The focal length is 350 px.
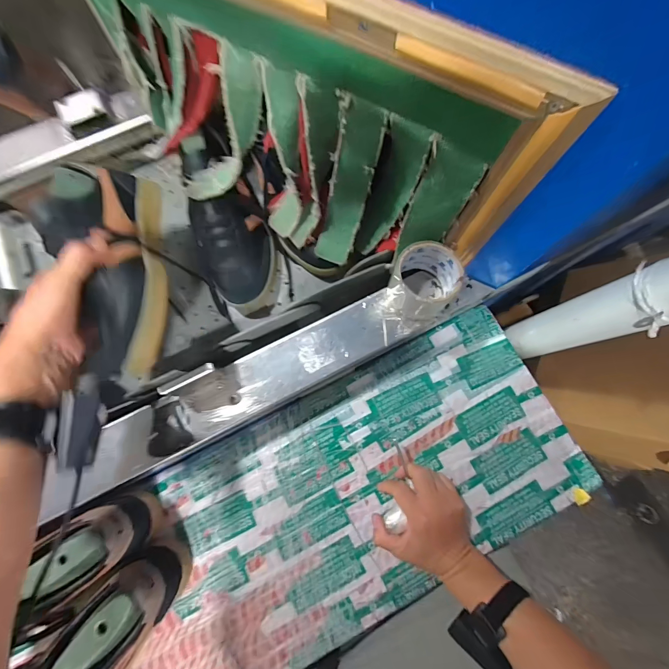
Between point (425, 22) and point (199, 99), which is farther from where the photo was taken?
point (199, 99)

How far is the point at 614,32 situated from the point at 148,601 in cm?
74.3

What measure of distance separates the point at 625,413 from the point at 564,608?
2.976ft

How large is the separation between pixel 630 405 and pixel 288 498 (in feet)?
1.965

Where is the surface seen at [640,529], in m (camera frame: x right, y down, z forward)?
(1.000, 0.636, 1.127)

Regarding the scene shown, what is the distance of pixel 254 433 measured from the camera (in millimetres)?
527

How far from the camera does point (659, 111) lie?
291mm

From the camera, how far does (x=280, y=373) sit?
478 mm

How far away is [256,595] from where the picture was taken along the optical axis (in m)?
0.479

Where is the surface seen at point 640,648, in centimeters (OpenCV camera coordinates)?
(94.4, 96.7, 106.4)

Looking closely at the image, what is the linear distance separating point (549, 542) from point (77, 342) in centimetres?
139.0

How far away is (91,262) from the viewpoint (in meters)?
0.351

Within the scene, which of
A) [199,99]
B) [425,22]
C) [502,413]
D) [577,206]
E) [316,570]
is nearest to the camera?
[425,22]

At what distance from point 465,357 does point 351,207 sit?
30.0 centimetres

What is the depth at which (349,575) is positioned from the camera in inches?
19.13

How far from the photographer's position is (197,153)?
0.455 m

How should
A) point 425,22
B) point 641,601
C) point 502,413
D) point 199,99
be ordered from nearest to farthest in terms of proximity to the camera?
point 425,22
point 199,99
point 502,413
point 641,601

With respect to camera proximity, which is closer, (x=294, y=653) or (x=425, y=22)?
(x=425, y=22)

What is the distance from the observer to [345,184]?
423mm

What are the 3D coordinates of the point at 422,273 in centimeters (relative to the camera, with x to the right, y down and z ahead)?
(13.4, -9.2, 52.1)

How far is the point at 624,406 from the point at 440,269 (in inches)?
17.34

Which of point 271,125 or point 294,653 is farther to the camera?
point 294,653

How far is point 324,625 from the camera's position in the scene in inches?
18.47
